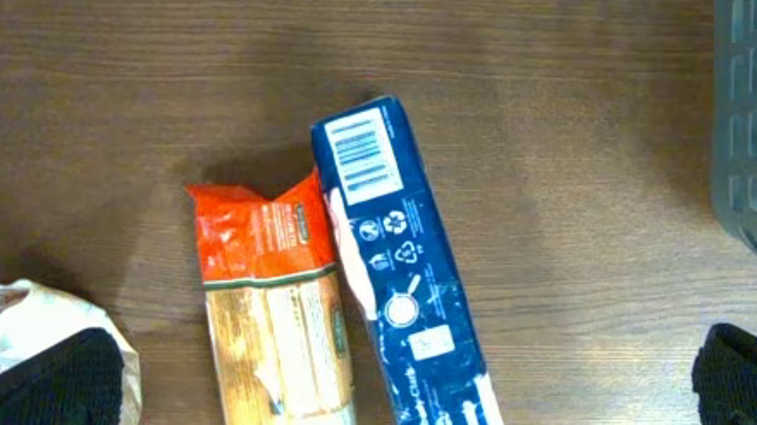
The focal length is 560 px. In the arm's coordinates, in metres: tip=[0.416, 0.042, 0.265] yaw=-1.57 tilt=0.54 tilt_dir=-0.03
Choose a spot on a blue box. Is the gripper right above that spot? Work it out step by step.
Blue box: pixel (398, 300)
Spot straight below the gripper: (417, 255)
Error right in the picture: about -0.010 m
Error up in the picture: about -0.023 m
Picture right, in the arm's axes = (cos(yaw), sin(yaw)) = (cos(-1.57), sin(-1.57)) = (0.001, -1.000)
Picture up, in the arm's axes = (-sin(yaw), cos(yaw)) = (1.000, 0.001)
Move = error right * picture right + error up * picture up = -0.010 * (0.001, -1.000) + (-0.023) * (1.000, 0.001) = (-0.023, 0.010) m
Target = tip + move = (0.416, 0.042) + (-0.023, 0.010) = (0.393, 0.052) m
Length of the move = sqrt((-0.023)^2 + 0.010^2) = 0.025 m
Lined up (within 0.02 m)? 0.025 >= 0.02, so no
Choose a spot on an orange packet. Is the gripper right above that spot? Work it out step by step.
Orange packet: pixel (279, 315)
Spot straight below the gripper: (417, 255)
Error right in the picture: about -0.080 m
Error up in the picture: about -0.038 m
Picture right, in the arm's axes = (cos(yaw), sin(yaw)) = (cos(-1.57), sin(-1.57)) = (0.001, -1.000)
Picture up, in the arm's axes = (-sin(yaw), cos(yaw)) = (1.000, 0.001)
Move = error right * picture right + error up * picture up = -0.080 * (0.001, -1.000) + (-0.038) * (1.000, 0.001) = (-0.038, 0.080) m
Target = tip + move = (0.416, 0.042) + (-0.038, 0.080) = (0.378, 0.122) m
Length of the move = sqrt((-0.038)^2 + 0.080^2) = 0.089 m
Lined up (within 0.02 m)? 0.089 >= 0.02, so no
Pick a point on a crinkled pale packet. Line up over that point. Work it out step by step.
Crinkled pale packet: pixel (14, 341)
Spot straight below the gripper: (417, 255)
Error right in the picture: about -0.225 m
Error up in the picture: about -0.051 m
Picture right, in the arm's axes = (cos(yaw), sin(yaw)) = (cos(-1.57), sin(-1.57)) = (0.001, -1.000)
Picture up, in the arm's axes = (-sin(yaw), cos(yaw)) = (1.000, 0.001)
Move = error right * picture right + error up * picture up = -0.225 * (0.001, -1.000) + (-0.051) * (1.000, 0.001) = (-0.051, 0.225) m
Target = tip + move = (0.416, 0.042) + (-0.051, 0.225) = (0.365, 0.267) m
Length of the move = sqrt((-0.051)^2 + 0.225^2) = 0.231 m
Already lined up (within 0.02 m)? 0.231 >= 0.02, so no
